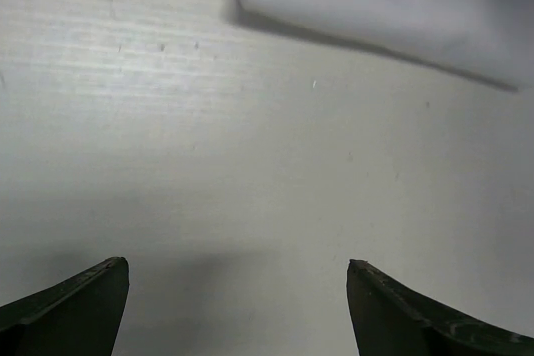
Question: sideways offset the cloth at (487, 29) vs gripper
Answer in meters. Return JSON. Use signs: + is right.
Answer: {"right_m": 0.169}

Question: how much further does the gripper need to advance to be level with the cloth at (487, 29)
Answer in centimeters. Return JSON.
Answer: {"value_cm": 19.5}

